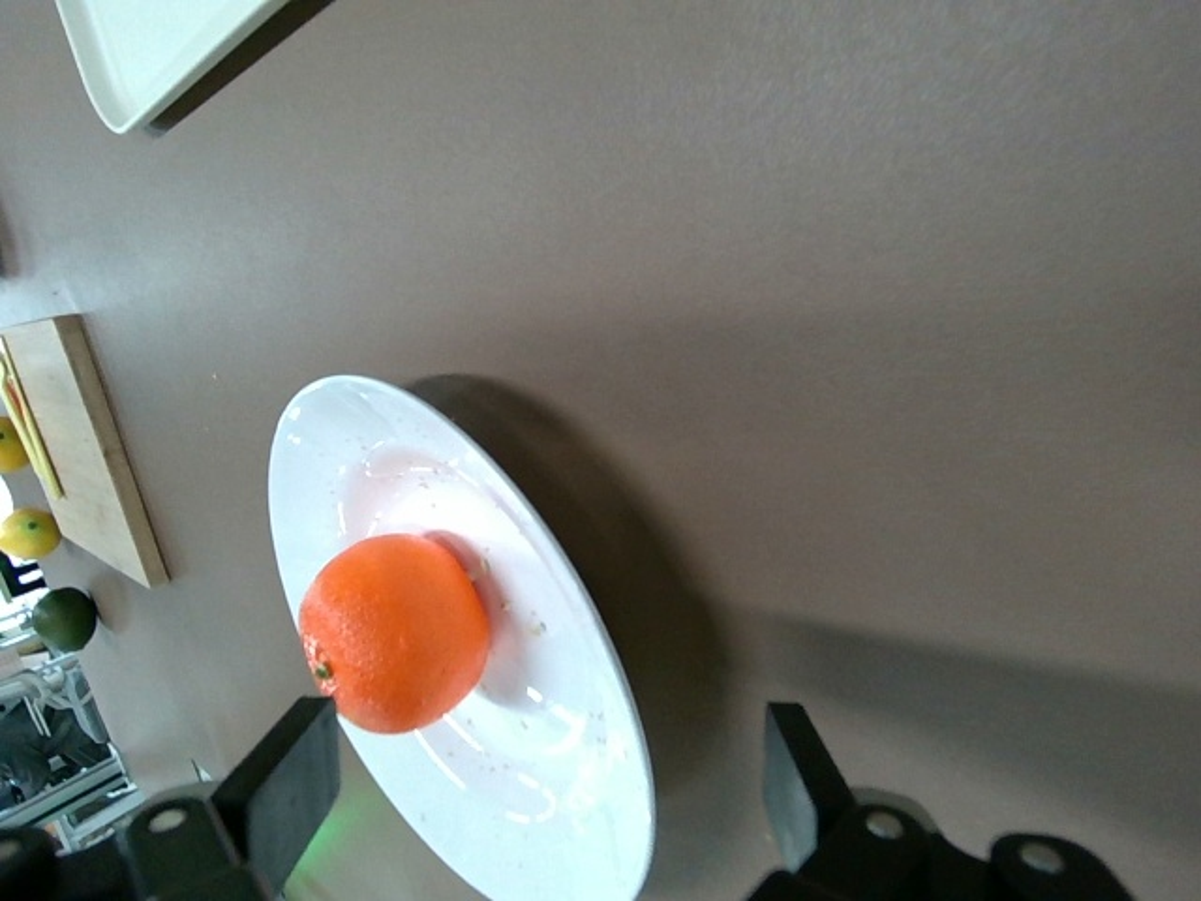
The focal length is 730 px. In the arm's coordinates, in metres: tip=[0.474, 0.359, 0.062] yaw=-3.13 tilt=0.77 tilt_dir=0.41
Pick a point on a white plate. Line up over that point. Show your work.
White plate: pixel (528, 789)
Spot straight below the gripper: (722, 589)
Error right in the picture: about -0.078 m
Error up in the picture: about -0.124 m
Picture right, in the arm's axes = (cos(yaw), sin(yaw)) = (cos(-3.13), sin(-3.13)) = (-1.000, -0.012)
Picture up, in the arm's axes = (-sin(yaw), cos(yaw)) = (0.012, -1.000)
Move = error right * picture right + error up * picture up = -0.078 * (-1.000, -0.012) + (-0.124) * (0.012, -1.000) = (0.077, 0.125) m
Goal = tip + move = (0.474, 0.359) + (0.077, 0.125) = (0.551, 0.484) m
Length of the move = sqrt(0.077^2 + 0.125^2) = 0.147 m
Lined up before the move (within 0.02 m)? 0.147 >= 0.02, so no
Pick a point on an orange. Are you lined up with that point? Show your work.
Orange: pixel (395, 620)
Spot straight below the gripper: (722, 589)
Error right in the picture: about -0.104 m
Error up in the picture: about -0.034 m
Picture right, in the arm's axes = (cos(yaw), sin(yaw)) = (cos(-3.13), sin(-3.13)) = (-1.000, -0.012)
Picture up, in the arm's axes = (-sin(yaw), cos(yaw)) = (0.012, -1.000)
Move = error right * picture right + error up * picture up = -0.104 * (-1.000, -0.012) + (-0.034) * (0.012, -1.000) = (0.104, 0.035) m
Goal = tip + move = (0.474, 0.359) + (0.104, 0.035) = (0.578, 0.394) m
Length of the move = sqrt(0.104^2 + 0.035^2) = 0.110 m
Lined up (within 0.02 m)? 0.110 >= 0.02, so no
